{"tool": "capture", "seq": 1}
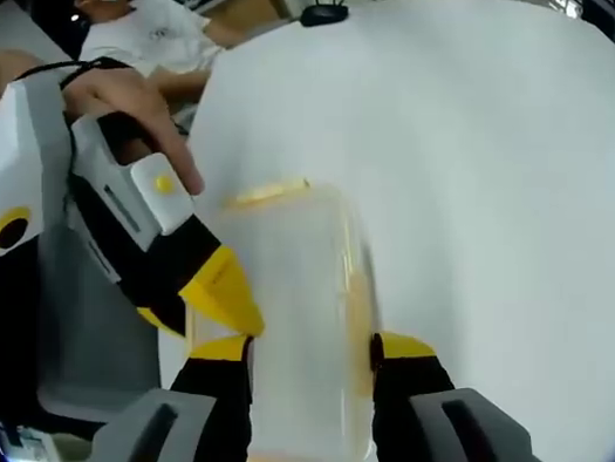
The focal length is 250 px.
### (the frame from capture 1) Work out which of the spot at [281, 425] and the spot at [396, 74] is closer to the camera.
the spot at [281, 425]

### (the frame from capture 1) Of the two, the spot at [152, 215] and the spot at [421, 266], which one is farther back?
the spot at [421, 266]

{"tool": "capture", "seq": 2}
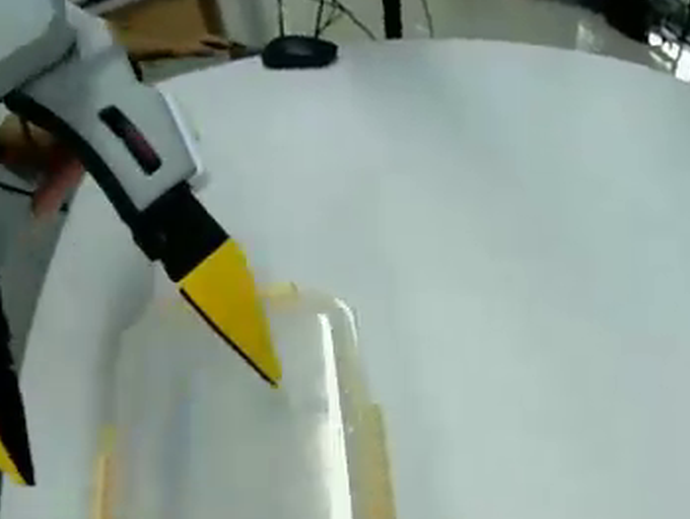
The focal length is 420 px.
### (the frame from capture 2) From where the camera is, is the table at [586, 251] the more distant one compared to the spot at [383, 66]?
no

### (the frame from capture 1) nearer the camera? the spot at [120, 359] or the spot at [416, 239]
the spot at [416, 239]

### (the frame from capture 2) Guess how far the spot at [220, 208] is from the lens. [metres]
about 0.327 metres

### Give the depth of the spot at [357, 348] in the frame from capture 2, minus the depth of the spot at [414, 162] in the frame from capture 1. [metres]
0.038 metres

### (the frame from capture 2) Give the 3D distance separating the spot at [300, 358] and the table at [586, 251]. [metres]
about 0.230 metres

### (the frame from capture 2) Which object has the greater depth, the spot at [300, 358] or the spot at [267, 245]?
the spot at [267, 245]

